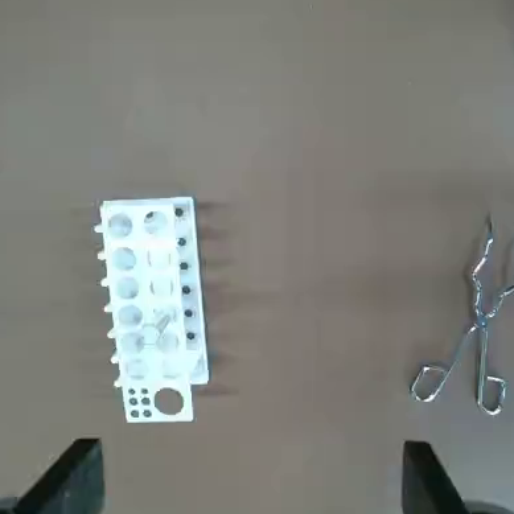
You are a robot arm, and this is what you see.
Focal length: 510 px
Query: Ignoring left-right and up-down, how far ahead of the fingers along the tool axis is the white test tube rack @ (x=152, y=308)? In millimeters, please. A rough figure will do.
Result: Moving straight along its axis, the tool tip reaches the level of the white test tube rack @ (x=152, y=308) after 343 mm.
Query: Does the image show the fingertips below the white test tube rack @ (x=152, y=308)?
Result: Yes.
